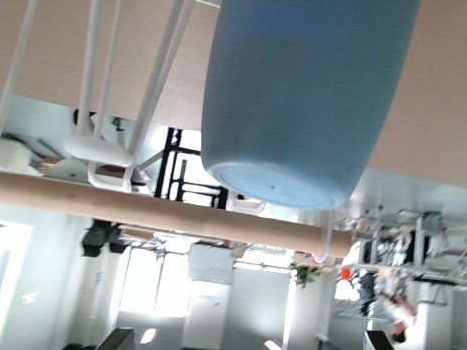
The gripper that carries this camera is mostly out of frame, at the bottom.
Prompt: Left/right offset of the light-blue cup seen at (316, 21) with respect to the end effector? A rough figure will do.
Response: right 1 in

